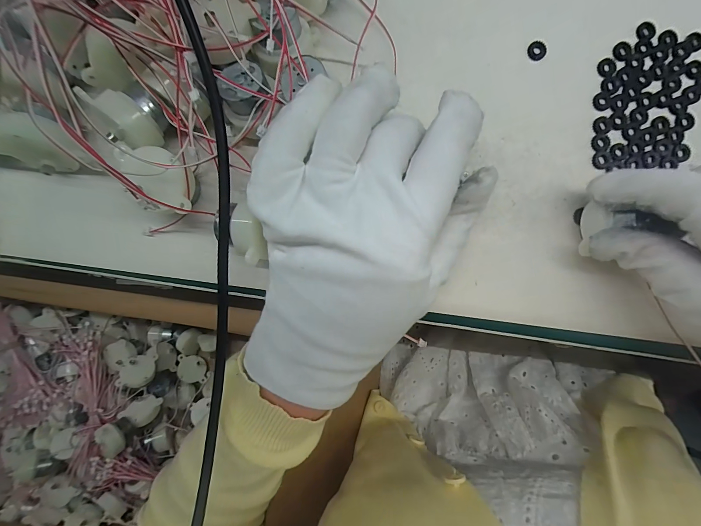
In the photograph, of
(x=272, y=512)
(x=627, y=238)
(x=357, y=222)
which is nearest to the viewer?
(x=357, y=222)

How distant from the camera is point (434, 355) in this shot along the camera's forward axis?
32.7 cm

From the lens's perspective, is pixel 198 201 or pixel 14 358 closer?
pixel 198 201

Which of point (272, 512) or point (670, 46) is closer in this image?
point (670, 46)

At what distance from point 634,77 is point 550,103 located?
0.168 ft

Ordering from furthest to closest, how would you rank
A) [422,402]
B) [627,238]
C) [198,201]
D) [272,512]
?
1. [422,402]
2. [272,512]
3. [198,201]
4. [627,238]

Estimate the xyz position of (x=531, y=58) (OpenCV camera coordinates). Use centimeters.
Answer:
(10.8, -12.2, 18.6)

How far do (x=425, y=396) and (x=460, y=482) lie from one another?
0.130 metres

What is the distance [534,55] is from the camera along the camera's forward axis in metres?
0.186

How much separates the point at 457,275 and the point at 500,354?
6.78 inches

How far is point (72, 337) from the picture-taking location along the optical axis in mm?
345

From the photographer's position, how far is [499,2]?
18.6 centimetres

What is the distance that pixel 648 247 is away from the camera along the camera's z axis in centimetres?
14.8

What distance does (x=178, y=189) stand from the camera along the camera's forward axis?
0.513 feet

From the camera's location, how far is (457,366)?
0.317m

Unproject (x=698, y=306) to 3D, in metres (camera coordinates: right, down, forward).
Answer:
(0.155, 0.020, 0.140)

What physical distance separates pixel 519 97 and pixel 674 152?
3.87 inches

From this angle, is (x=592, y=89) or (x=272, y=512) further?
(x=272, y=512)

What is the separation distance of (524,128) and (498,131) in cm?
1.6

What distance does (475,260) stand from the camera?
186 millimetres

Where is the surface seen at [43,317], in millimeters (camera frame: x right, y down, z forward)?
(-335, 59, 343)

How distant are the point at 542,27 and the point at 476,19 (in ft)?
0.130

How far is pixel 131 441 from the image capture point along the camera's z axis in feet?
1.065
